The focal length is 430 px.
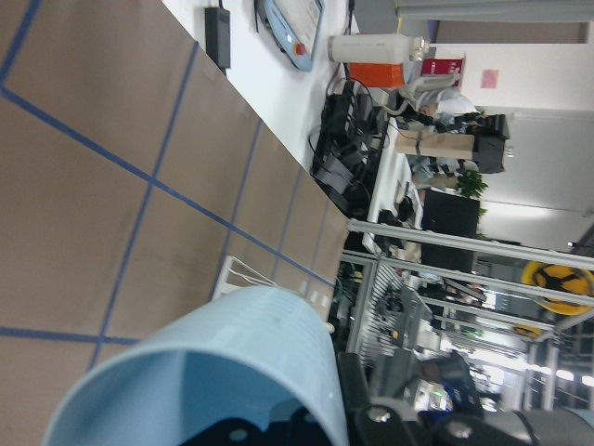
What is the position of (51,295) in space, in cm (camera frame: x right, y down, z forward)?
(-30.9, 8.9, 53.5)

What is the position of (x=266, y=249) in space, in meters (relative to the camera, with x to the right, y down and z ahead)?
(-0.078, 0.059, 1.027)

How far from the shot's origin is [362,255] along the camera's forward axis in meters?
2.170

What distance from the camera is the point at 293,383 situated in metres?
0.110

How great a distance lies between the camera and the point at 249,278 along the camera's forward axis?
96.0 cm

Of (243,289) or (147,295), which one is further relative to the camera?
(147,295)

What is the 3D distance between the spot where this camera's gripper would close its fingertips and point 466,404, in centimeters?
31.0

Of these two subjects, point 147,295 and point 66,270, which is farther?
point 147,295

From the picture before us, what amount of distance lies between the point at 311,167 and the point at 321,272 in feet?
1.118

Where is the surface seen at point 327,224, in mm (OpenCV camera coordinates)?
(87, -1, 1364)

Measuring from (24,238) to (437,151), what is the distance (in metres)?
2.106

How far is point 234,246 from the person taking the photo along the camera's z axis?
896 millimetres

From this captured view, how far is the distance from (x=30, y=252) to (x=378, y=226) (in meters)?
1.165

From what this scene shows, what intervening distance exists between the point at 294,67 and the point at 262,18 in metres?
0.211

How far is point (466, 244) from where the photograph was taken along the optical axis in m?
1.377

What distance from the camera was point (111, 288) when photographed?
0.618 metres

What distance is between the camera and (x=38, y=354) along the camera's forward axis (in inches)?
20.86

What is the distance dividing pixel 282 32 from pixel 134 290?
2.501 ft

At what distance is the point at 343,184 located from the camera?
4.678 ft

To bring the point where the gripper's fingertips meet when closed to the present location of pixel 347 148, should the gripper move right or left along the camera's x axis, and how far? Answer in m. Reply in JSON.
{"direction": "right", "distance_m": 0.142}

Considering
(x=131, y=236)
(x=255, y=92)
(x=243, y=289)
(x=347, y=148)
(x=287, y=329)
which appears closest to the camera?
(x=287, y=329)

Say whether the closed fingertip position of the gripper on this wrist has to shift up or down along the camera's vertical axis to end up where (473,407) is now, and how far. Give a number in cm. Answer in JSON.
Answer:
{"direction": "down", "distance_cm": 11.7}

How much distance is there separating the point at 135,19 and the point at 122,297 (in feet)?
1.291

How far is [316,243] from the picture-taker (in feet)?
4.311

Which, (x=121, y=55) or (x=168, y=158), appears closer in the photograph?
(x=121, y=55)

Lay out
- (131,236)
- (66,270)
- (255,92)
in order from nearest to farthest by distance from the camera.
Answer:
(66,270) → (131,236) → (255,92)

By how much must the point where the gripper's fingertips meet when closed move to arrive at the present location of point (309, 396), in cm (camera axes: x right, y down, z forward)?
(-1.0, -1.4, -5.1)
